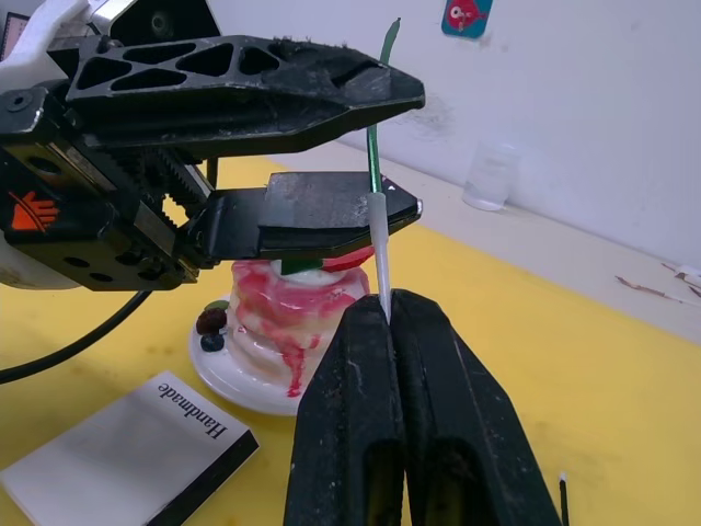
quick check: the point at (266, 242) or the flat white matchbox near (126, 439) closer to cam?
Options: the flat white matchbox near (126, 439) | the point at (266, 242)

the point at (266, 242)

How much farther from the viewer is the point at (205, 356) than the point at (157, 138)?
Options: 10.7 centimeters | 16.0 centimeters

16.0 centimeters

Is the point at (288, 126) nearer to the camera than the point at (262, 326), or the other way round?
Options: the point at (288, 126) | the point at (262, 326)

the point at (288, 126)

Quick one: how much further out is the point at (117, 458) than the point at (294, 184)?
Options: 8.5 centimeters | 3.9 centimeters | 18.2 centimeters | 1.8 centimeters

3.9 centimeters

